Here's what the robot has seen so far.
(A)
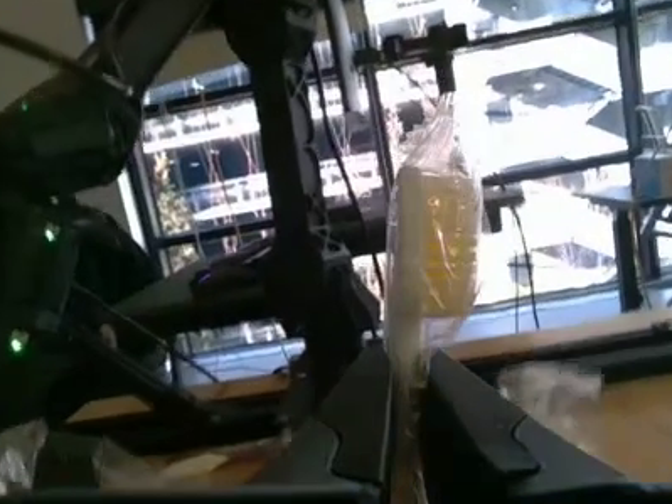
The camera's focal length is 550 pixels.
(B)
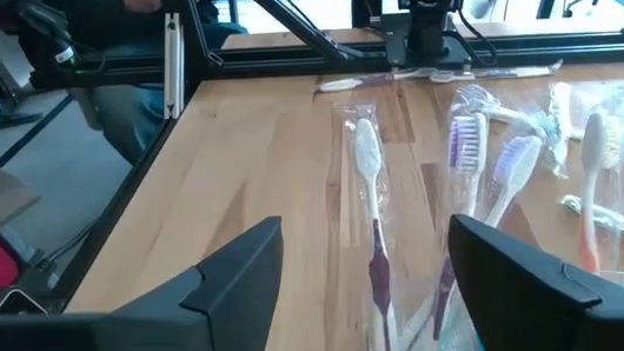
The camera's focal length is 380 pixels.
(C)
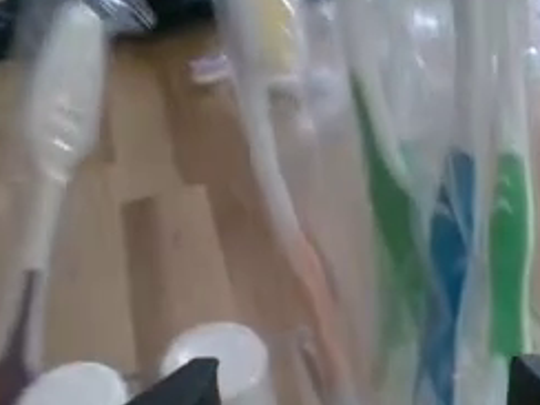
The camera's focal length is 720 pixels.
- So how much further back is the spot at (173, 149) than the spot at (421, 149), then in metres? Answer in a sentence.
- The camera's distance to the spot at (173, 149) is greater than its distance to the spot at (421, 149) by 0.262 m.
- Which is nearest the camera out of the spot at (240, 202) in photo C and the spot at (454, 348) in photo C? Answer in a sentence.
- Weighing the spot at (240, 202) in photo C against the spot at (454, 348) in photo C for camera distance, the nearer is the spot at (454, 348) in photo C.
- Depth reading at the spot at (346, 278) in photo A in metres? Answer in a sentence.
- Looking through the camera, the spot at (346, 278) in photo A is about 0.488 m away.
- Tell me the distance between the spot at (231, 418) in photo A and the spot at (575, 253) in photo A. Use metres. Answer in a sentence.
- The direct distance between the spot at (231, 418) in photo A and the spot at (575, 253) in photo A works out to 3.107 m.
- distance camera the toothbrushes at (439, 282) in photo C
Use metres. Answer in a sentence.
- From the lens, the toothbrushes at (439, 282) in photo C is about 0.152 m away.
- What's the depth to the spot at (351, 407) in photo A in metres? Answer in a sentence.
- The z-distance from the camera to the spot at (351, 407) in photo A is 0.076 m.
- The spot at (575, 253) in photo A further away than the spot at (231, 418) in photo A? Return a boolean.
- True
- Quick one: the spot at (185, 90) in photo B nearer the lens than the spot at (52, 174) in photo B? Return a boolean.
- True
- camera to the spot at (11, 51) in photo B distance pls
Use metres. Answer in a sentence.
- Seen from the camera, the spot at (11, 51) in photo B lies at a depth of 2.373 m.
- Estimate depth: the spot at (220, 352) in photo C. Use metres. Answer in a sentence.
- Along the camera's viewing axis, the spot at (220, 352) in photo C is 0.151 m out.
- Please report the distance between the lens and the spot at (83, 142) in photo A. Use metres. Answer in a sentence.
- The distance from the camera to the spot at (83, 142) in photo A is 0.300 m.
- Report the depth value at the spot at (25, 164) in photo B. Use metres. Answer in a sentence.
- The spot at (25, 164) in photo B lies at roughly 1.912 m from the camera.
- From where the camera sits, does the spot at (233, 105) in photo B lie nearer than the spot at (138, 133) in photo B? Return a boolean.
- True
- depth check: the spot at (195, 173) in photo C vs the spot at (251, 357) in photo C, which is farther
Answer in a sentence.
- Out of the spot at (195, 173) in photo C and the spot at (251, 357) in photo C, the one further from the camera is the spot at (195, 173) in photo C.
